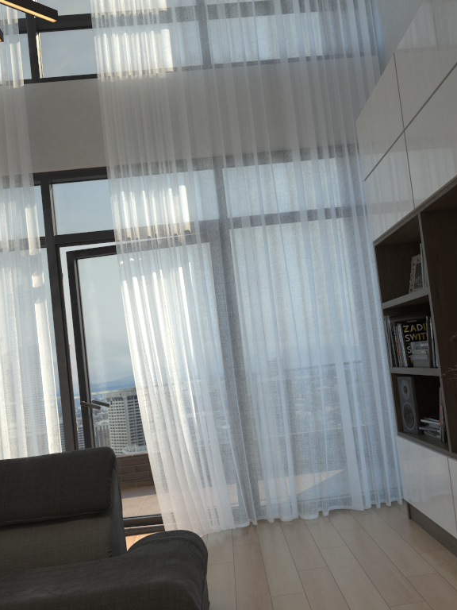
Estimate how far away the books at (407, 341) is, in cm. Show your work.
Edges: (410, 320), (410, 366)
Actual size ≈ 27.6 cm
Size in the image = 366 - 320 = 46 px
Focal length ≈ 700 px
Depth = focal length * actual size / size in the image = 700 * 27.6 / 46 = 420.0 cm
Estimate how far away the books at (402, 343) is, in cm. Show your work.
Edges: (408, 316), (408, 367)
Actual size ≈ 30.5 cm
Size in the image = 367 - 316 = 51 px
Depth = focal length * actual size / size in the image = 700 * 30.5 / 51 = 418.6 cm
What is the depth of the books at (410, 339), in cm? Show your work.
Edges: (414, 319), (416, 366)
Actual size ≈ 26.3 cm
Size in the image = sqrt((416 - 414)^2 + (366 - 319)^2) = 47 px
Depth = focal length * actual size / size in the image = 700 * 26.3 / 47 = 391.7 cm
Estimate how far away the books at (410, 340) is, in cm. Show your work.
Edges: (413, 320), (413, 366)
Actual size ≈ 26.5 cm
Size in the image = 366 - 320 = 46 px
Depth = focal length * actual size / size in the image = 700 * 26.5 / 46 = 403.3 cm
